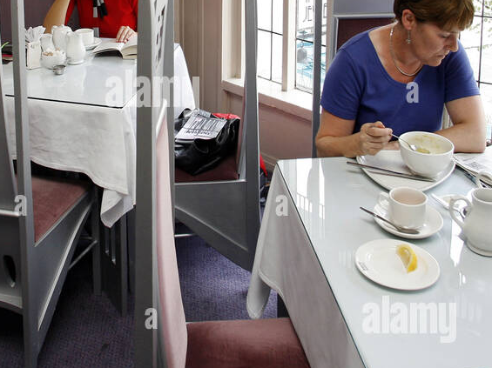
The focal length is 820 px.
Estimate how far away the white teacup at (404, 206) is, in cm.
183.7
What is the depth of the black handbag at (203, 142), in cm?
323.8
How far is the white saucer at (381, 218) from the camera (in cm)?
184.2
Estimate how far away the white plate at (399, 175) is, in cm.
215.4
